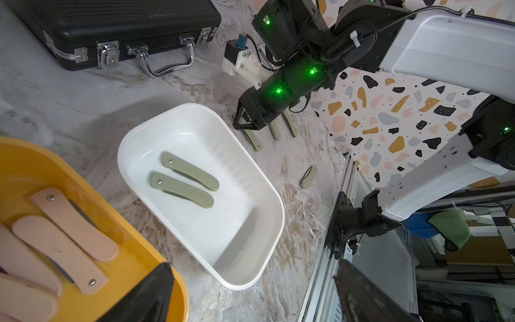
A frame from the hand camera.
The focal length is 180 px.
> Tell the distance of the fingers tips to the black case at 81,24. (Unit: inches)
12.3 inches.
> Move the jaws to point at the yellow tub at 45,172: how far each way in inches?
Left: 8.2 inches, up: 0.1 inches.
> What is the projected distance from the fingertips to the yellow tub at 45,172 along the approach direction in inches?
3.8 inches.
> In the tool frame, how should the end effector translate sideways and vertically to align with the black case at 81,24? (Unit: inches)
Left: 8.0 inches, up: 5.2 inches.
